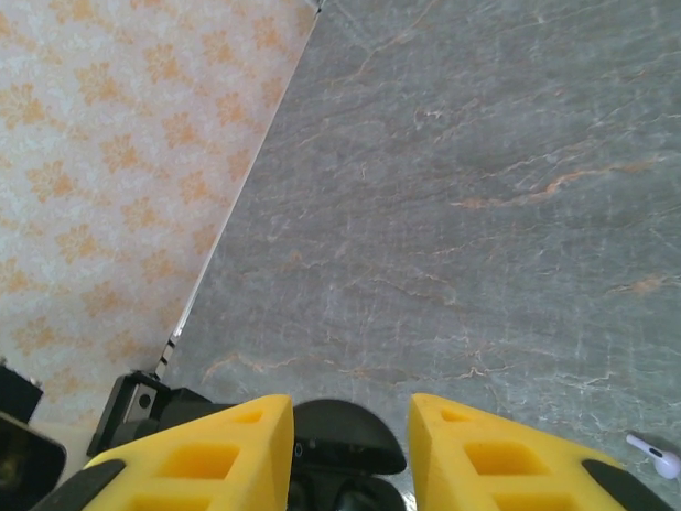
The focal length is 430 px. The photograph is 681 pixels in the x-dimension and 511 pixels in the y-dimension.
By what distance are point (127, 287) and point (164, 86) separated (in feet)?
1.034

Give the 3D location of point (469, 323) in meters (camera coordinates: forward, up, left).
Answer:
(0.397, -0.063, -0.120)

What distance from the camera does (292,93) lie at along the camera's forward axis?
673 millimetres

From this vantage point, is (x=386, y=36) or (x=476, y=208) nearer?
(x=476, y=208)

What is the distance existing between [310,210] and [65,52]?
36.5cm

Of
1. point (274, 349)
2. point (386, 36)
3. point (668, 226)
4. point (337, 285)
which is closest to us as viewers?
point (668, 226)

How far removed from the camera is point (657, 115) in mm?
347

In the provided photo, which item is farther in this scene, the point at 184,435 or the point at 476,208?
the point at 476,208

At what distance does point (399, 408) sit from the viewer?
1.365 feet

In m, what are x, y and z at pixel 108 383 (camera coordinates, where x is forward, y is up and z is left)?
(0.712, -0.211, 0.381)

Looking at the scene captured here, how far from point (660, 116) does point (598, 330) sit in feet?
0.608

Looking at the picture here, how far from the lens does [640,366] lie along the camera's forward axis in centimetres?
30.9

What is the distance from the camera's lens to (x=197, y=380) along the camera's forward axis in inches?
24.25

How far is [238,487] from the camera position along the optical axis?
0.191 feet

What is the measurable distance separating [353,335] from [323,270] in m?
0.094

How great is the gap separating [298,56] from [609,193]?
598 mm

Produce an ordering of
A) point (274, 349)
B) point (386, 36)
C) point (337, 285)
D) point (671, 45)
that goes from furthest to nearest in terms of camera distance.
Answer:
point (386, 36), point (274, 349), point (337, 285), point (671, 45)

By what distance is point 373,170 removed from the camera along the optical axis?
523 mm

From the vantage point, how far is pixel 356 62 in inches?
23.60

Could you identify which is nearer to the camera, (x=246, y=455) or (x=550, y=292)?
(x=246, y=455)

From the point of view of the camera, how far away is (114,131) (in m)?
0.605

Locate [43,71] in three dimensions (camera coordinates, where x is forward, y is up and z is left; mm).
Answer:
(531, 228, 366)

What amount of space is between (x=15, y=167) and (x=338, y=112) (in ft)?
1.368
